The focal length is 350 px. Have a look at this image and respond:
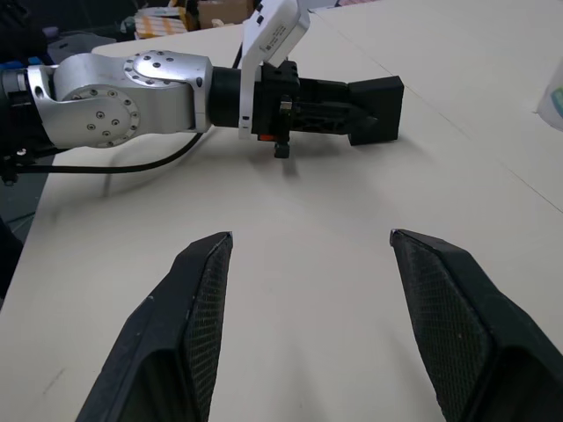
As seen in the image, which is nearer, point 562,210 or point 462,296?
point 462,296

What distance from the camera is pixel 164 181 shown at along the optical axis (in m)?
0.311

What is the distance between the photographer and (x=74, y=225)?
28.2 centimetres

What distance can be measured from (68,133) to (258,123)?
0.482 feet

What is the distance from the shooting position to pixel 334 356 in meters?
0.192

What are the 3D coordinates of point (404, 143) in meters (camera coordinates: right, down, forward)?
(0.121, -0.063, 0.328)

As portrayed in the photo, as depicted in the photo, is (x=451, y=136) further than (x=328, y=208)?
Yes

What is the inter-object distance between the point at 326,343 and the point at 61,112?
244 millimetres

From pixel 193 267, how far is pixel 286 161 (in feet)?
0.830

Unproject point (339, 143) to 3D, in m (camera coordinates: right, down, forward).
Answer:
(0.061, -0.064, 0.334)

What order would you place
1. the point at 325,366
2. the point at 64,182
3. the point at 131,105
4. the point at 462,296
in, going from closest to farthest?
1. the point at 462,296
2. the point at 325,366
3. the point at 131,105
4. the point at 64,182

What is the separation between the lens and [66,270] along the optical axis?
0.821 ft

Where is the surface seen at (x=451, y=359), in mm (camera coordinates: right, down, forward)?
(35, 30, 69)

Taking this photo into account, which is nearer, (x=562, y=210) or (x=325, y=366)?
(x=325, y=366)

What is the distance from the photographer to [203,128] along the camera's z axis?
0.296 meters

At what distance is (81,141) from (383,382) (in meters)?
0.272

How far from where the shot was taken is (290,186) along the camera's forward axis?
0.967ft

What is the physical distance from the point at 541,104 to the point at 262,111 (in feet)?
0.909

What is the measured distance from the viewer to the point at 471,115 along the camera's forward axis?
35.5 cm

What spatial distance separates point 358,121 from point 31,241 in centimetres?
28.5

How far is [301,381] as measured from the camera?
0.184 metres

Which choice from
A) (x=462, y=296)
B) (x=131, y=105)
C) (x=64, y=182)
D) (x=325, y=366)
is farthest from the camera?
(x=64, y=182)

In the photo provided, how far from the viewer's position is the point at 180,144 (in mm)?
345
